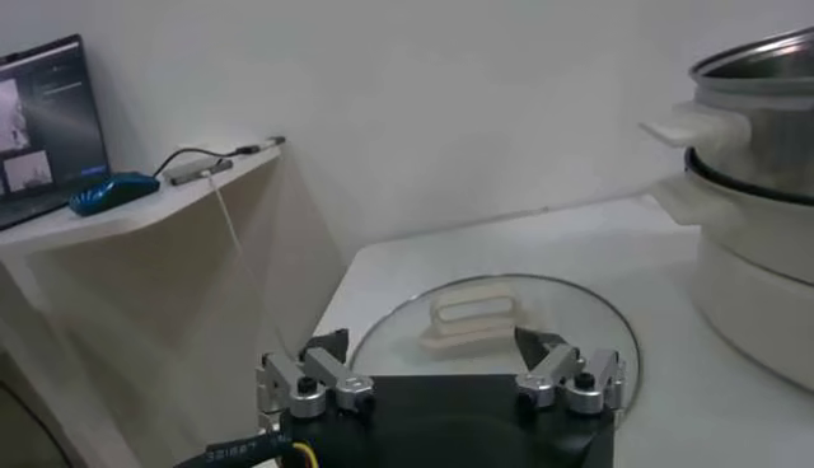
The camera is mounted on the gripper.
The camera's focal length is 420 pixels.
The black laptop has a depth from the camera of 73.1cm.
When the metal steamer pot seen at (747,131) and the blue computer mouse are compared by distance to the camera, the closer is the metal steamer pot.
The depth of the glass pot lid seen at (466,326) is 40.6cm.
